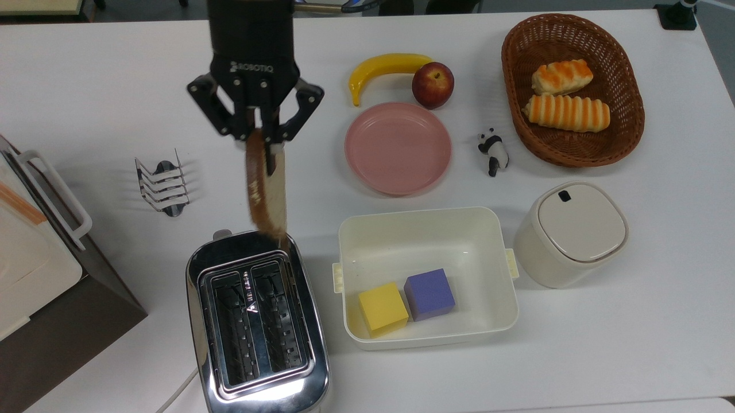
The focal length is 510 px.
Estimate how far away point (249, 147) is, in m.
0.52
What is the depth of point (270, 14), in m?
0.43
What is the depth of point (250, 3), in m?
0.46
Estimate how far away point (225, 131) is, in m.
0.51
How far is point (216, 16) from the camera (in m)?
0.43
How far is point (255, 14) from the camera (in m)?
0.42
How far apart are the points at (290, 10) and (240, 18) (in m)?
0.05
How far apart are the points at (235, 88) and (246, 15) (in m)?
0.07
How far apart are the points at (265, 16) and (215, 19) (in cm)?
4.4
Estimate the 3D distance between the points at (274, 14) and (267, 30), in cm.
1.5
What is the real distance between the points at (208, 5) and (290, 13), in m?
0.07
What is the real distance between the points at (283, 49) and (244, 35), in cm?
3.7
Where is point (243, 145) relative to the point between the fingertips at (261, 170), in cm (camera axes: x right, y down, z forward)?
-1.4, -2.4, -2.2
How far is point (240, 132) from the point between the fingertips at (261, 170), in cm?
5.2
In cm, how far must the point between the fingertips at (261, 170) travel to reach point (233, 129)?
5.4
